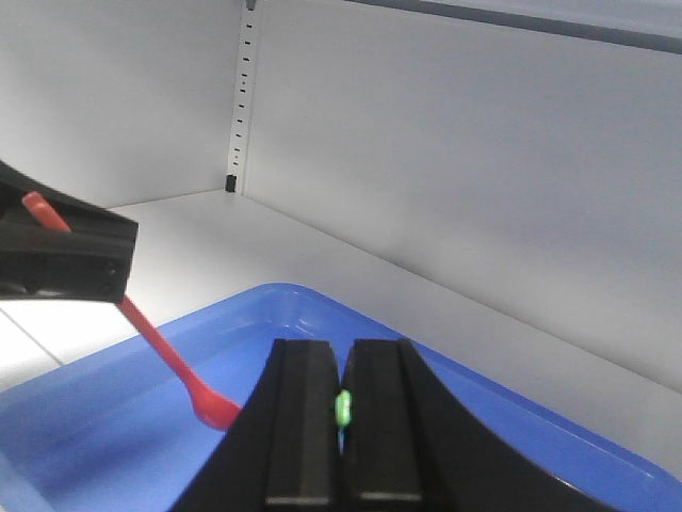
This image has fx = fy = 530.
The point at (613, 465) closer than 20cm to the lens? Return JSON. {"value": false}
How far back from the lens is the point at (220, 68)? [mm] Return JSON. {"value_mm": 674}
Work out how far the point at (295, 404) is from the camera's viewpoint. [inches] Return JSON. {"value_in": 3.5}
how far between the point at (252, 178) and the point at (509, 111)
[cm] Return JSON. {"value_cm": 36.6}
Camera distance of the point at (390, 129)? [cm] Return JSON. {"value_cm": 59.5}
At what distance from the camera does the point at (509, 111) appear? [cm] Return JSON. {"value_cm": 51.4}
